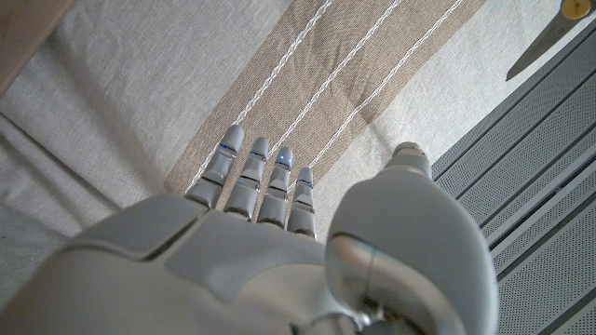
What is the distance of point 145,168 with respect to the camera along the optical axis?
0.48m

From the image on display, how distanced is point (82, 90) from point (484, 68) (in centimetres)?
98.5

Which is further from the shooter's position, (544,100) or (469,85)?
(544,100)

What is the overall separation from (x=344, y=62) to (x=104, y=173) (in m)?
0.59

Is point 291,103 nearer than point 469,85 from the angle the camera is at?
Yes

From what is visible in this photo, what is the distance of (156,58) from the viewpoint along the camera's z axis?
40.5 cm

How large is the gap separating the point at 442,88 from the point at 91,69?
2.671ft

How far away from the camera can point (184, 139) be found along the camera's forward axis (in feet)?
1.53

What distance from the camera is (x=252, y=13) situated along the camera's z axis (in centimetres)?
42.1

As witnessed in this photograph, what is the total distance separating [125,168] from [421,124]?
782mm

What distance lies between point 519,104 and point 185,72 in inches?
71.96

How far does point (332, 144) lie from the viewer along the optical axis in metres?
0.57

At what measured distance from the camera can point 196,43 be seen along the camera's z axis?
0.41 meters

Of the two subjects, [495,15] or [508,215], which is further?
[508,215]

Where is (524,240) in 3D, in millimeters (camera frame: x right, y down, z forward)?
(1035, 282, 961)

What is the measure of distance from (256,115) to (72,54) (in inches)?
13.44

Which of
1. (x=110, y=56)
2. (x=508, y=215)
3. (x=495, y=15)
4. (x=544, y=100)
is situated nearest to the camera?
(x=110, y=56)

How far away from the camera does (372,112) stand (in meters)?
0.55

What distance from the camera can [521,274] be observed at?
0.91m

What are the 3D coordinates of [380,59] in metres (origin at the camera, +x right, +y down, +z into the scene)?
(0.192, -0.262, 0.506)

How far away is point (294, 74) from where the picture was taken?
48.3cm

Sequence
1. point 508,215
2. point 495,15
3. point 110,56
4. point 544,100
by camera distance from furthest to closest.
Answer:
point 544,100, point 508,215, point 495,15, point 110,56

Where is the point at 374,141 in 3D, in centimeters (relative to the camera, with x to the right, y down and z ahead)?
(21.0, -8.8, 59.5)
